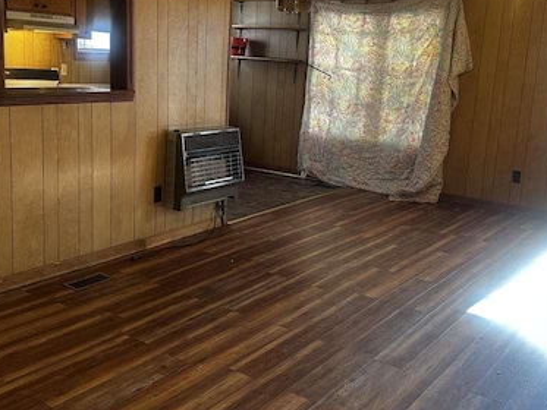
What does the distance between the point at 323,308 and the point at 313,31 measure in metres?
4.18

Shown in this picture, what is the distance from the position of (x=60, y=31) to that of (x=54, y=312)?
11.6 ft

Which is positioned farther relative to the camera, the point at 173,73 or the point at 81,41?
the point at 81,41

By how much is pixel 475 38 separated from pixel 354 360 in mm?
4242

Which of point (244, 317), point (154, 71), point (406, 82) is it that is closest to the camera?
point (244, 317)

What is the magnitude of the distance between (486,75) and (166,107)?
11.1 ft

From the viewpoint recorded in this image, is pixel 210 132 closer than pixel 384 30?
Yes

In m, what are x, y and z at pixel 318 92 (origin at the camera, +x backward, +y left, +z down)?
(-7.02, -0.51, -1.26)

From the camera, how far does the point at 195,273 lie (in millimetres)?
4063

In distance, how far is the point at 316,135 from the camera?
7076 mm

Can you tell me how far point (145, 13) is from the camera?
4.09m

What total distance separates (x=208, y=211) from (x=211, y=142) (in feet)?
2.16

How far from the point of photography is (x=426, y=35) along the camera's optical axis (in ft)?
20.5

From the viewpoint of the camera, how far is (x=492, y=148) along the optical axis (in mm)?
6244

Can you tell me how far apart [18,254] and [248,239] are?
1.80 m

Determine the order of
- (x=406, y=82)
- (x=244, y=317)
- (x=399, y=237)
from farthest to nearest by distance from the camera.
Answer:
(x=406, y=82)
(x=399, y=237)
(x=244, y=317)

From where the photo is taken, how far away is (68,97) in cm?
371

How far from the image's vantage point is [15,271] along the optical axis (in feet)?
11.8

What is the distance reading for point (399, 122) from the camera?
6532 mm

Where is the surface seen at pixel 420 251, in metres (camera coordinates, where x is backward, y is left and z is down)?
(-4.78, -1.10, 0.34)

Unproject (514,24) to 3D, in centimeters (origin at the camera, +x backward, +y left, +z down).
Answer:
(-592, -226, -171)

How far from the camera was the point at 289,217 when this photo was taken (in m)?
5.59

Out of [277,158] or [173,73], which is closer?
[173,73]
